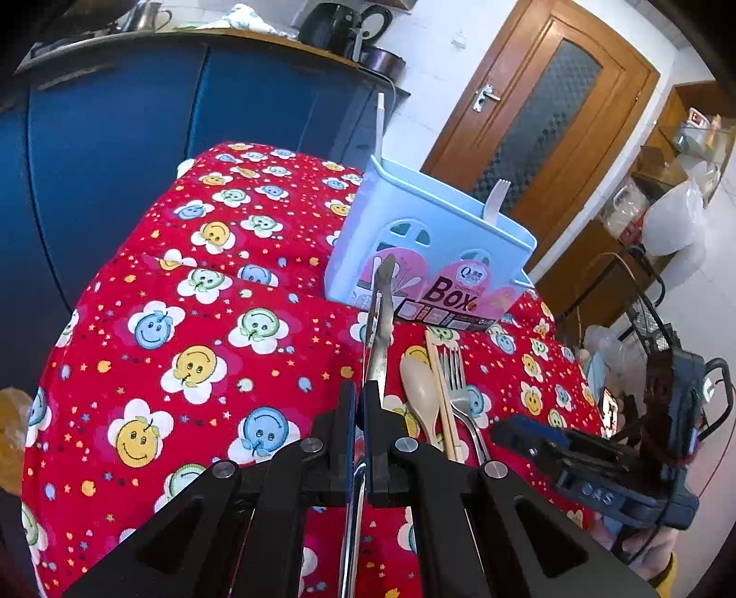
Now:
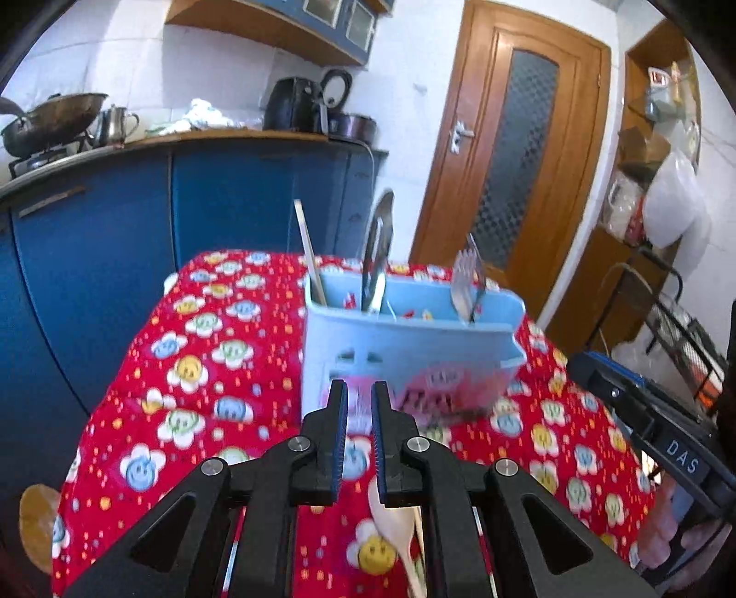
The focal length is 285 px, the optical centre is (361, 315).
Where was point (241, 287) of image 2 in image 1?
[268, 173]
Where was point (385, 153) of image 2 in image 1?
[407, 94]
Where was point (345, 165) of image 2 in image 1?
[367, 94]
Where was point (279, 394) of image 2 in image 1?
[306, 268]
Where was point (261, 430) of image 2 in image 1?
[290, 295]
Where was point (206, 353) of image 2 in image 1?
[235, 221]
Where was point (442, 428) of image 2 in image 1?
[452, 330]
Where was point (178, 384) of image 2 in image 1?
[203, 245]
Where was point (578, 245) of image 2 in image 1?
[572, 230]
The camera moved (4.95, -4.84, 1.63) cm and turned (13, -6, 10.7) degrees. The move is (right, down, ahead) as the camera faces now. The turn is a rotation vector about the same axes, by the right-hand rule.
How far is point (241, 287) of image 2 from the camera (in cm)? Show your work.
Match in image 1: (268, 173)
Lens distortion: too large to triangulate
Depth by eye ~ 36.2 cm
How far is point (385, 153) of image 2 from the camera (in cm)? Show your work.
Match in image 1: (407, 94)
Lens distortion: too large to triangulate
Depth by eye ~ 139.5 cm
